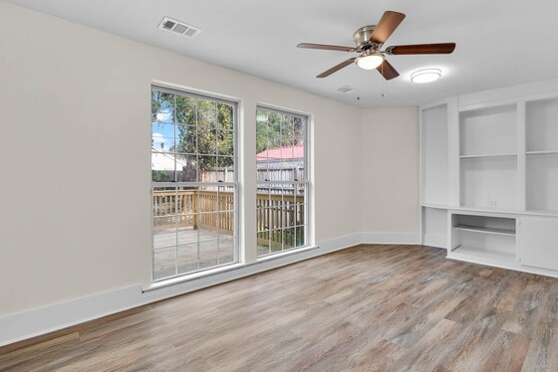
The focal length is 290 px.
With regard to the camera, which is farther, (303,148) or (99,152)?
(303,148)

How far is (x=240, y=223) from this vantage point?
12.9ft

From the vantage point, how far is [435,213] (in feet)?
17.9

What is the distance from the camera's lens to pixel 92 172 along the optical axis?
2.79 meters

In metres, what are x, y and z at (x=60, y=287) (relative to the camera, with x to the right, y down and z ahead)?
(-1.90, 0.89, 2.62)

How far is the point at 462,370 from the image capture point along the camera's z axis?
1.96m

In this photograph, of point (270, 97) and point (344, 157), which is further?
point (344, 157)

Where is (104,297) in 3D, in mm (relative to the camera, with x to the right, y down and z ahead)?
(-1653, 1061, 2841)

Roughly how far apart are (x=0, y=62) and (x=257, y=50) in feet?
7.14

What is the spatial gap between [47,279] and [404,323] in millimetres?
3117

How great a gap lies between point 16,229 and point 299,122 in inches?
147

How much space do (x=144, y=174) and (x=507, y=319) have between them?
3779 mm

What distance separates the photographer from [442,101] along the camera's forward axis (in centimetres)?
496

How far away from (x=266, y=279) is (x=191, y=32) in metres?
2.93

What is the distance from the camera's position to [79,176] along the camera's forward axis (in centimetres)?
272

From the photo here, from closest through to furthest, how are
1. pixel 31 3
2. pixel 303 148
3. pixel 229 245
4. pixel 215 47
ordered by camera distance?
pixel 31 3, pixel 215 47, pixel 229 245, pixel 303 148

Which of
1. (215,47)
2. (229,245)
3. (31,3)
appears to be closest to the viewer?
(31,3)

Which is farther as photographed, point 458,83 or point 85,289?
point 458,83

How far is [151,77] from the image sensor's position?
3.12 metres

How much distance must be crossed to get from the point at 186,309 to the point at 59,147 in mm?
1895

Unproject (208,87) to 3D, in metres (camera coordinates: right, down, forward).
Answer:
(-0.84, -1.20, 3.53)

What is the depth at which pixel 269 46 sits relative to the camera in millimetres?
3044

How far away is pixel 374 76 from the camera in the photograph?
3837mm
